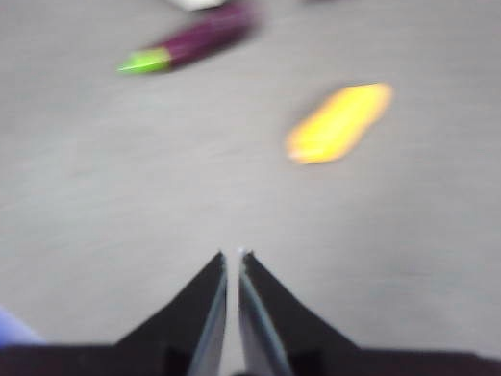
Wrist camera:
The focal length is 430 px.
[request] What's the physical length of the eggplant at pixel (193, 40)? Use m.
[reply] 0.156 meters or so.
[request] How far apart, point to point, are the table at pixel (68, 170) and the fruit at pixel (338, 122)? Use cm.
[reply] Best guess: 29.0 centimeters.
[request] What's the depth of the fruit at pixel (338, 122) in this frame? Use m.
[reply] Estimated at 0.478 meters.
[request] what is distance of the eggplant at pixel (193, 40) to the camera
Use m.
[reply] 0.496 meters or so.
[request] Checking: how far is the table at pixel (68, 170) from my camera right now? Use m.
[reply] Estimated at 0.438 meters.
